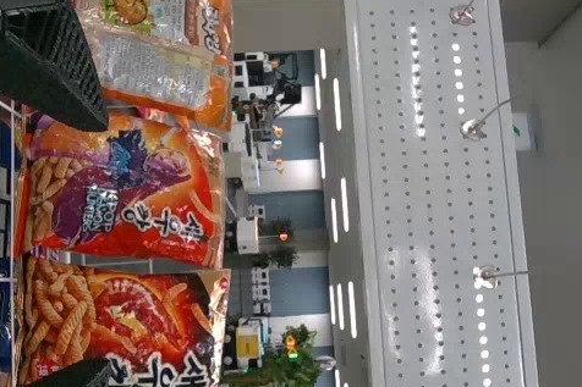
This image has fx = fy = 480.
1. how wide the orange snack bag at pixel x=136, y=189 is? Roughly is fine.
20 cm.
